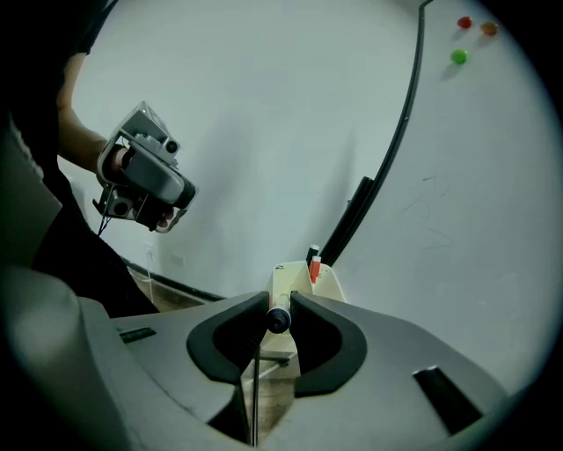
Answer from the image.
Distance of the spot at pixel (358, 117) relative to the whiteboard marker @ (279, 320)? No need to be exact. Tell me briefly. Close to 77 centimeters.
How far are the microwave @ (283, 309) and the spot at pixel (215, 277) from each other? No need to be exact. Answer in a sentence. I can't spot any microwave.
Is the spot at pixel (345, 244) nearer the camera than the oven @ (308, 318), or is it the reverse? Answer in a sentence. I don't see any oven in this image.
